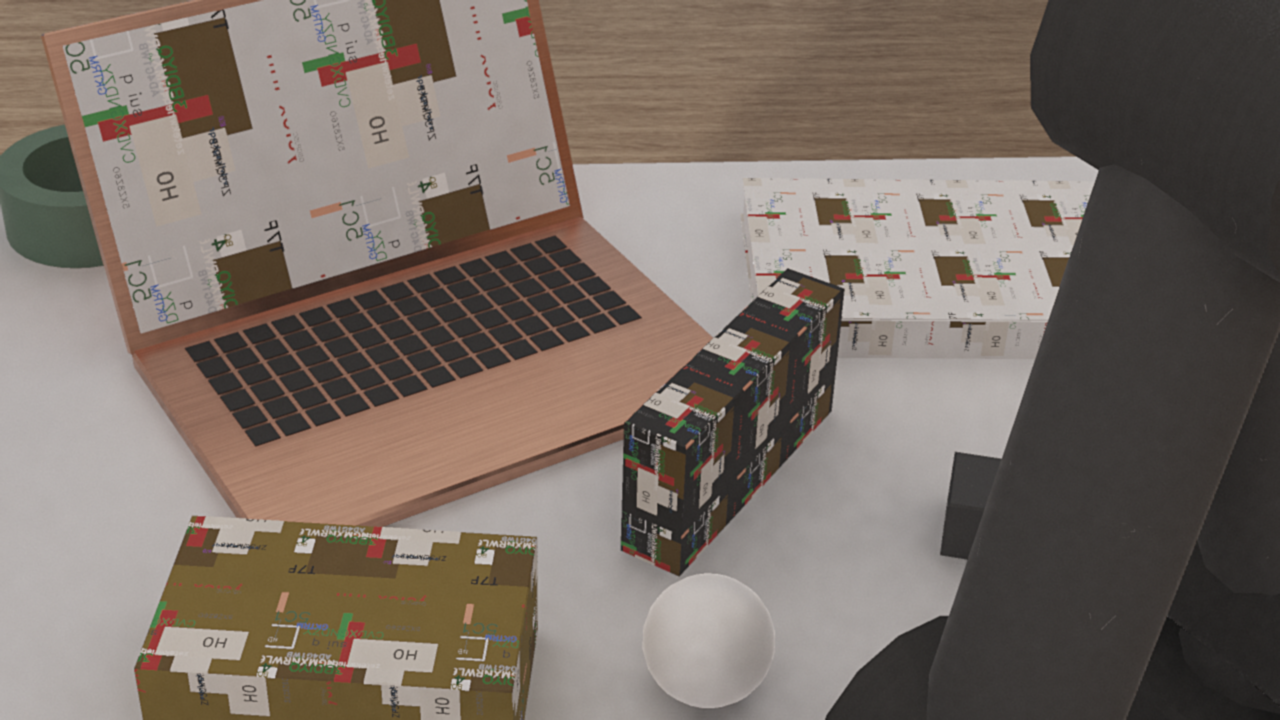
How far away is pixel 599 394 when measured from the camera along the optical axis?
1181 mm

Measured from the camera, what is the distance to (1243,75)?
664mm

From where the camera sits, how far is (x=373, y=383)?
1.18 meters

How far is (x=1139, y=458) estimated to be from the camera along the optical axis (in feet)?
2.45

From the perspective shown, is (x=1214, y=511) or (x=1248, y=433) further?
(x=1214, y=511)

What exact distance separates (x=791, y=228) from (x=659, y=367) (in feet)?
0.53

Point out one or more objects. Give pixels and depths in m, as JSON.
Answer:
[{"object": "ball", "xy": [708, 640], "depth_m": 0.951}, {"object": "box", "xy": [729, 420], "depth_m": 1.054}]

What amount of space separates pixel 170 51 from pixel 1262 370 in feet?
2.33

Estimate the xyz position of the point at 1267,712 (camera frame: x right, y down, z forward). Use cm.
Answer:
(30.5, 17.1, 95.2)

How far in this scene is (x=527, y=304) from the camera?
1.26m

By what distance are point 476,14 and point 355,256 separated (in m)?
0.18

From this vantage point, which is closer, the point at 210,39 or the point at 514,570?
the point at 514,570

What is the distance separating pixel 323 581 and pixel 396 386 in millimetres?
238

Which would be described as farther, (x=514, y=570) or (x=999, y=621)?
(x=514, y=570)

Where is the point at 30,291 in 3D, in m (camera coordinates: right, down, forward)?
(-0.397, -0.045, 1.274)

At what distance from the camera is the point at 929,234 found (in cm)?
130.4

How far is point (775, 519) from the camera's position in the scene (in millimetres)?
1111

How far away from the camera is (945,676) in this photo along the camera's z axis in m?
0.83
